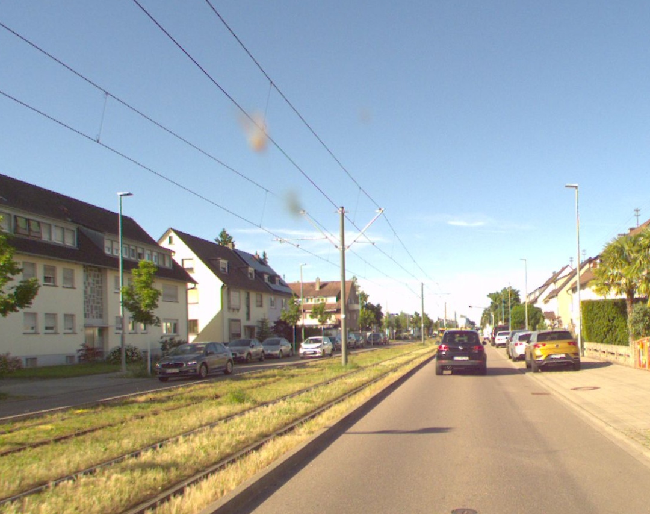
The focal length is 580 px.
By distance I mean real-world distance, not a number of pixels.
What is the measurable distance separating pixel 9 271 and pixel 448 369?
1357 centimetres

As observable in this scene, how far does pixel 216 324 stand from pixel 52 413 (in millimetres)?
44242

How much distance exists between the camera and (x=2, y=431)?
1142cm

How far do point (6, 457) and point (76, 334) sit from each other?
103ft

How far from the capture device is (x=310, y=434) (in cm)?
849

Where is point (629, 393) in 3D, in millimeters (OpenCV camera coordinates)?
(6928, 2997, 11933)

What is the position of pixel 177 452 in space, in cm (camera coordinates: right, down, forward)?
(-178, 245, 772)

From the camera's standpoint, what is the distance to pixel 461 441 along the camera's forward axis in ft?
24.9

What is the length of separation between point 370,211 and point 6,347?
780 inches

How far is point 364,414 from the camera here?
10723mm

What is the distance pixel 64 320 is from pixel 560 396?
31.8m

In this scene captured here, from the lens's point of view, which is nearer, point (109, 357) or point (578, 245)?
point (578, 245)

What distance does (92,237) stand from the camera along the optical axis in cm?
4207

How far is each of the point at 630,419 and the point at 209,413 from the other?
7669 mm

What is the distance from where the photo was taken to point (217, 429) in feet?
30.9

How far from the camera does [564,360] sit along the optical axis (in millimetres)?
19448

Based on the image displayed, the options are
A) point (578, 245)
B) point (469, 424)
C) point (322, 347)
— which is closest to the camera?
point (469, 424)

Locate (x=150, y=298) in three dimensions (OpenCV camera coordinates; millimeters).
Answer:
(-6925, 1847, 26657)

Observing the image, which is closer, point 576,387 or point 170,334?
point 576,387

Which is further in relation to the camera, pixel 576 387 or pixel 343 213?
pixel 343 213

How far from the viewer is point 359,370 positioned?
2337 centimetres

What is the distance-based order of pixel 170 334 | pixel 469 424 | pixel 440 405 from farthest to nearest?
pixel 170 334, pixel 440 405, pixel 469 424

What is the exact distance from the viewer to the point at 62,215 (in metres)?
42.6
